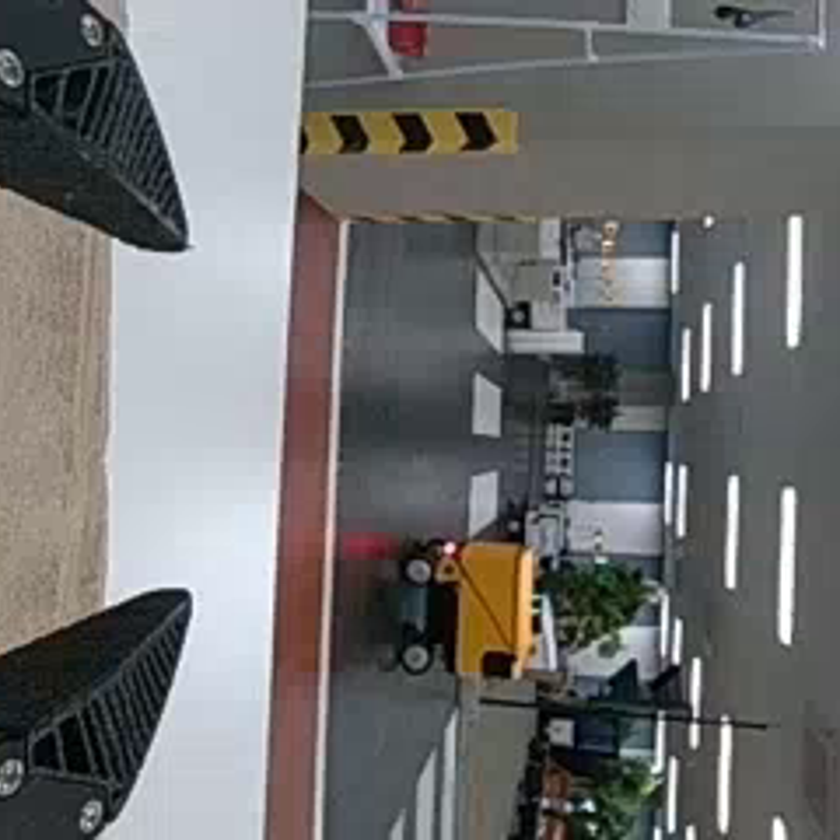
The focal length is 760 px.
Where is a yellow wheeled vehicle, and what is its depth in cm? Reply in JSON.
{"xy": [477, 579], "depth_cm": 429.3}
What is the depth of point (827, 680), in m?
5.128
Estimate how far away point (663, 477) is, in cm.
1194.4
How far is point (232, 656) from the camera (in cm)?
52.1
